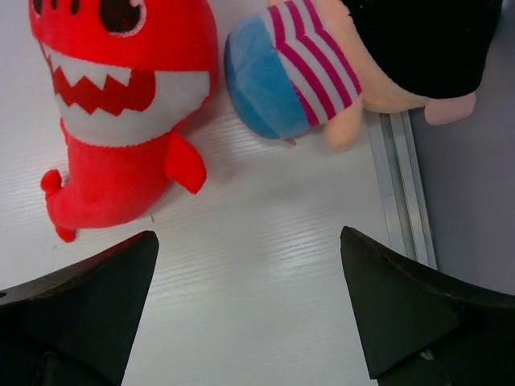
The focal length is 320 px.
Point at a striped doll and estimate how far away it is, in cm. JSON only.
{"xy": [310, 63], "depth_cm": 18.1}
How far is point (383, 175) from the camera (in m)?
0.27
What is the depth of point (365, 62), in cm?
18.4
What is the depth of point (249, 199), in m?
0.27
